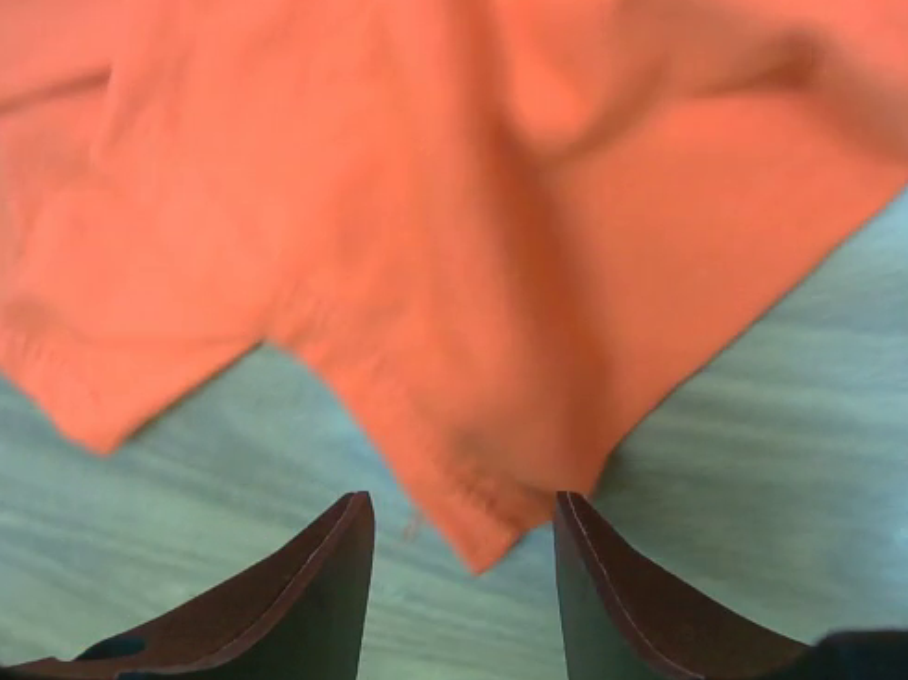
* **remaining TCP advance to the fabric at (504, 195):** 0.062 m
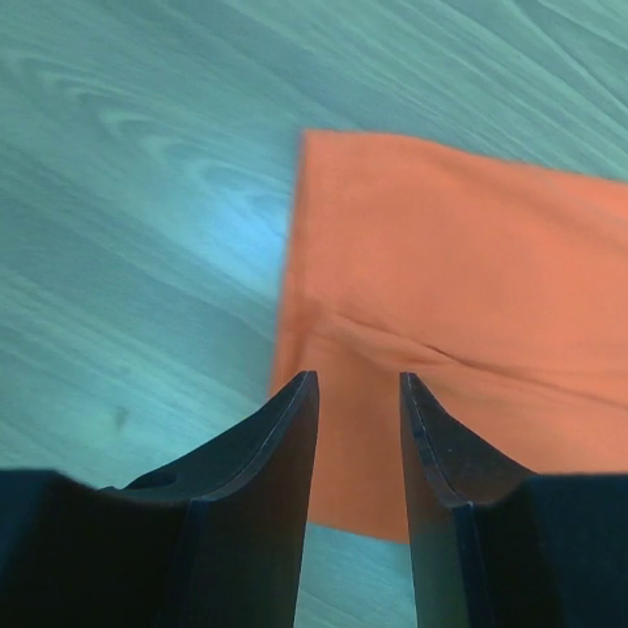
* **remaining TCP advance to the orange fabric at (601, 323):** 0.104 m
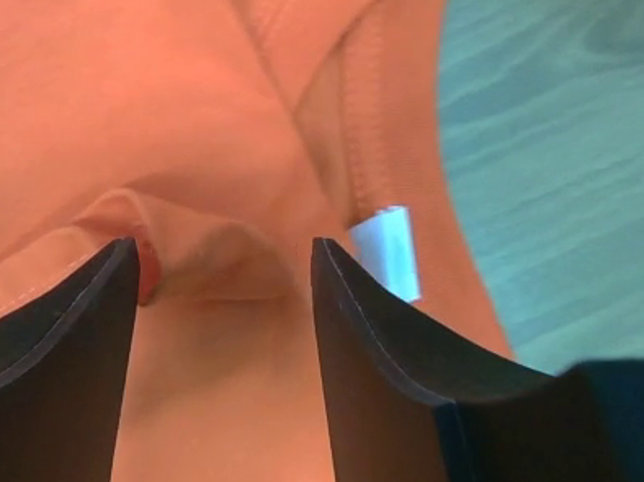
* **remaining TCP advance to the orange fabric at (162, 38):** 0.074 m
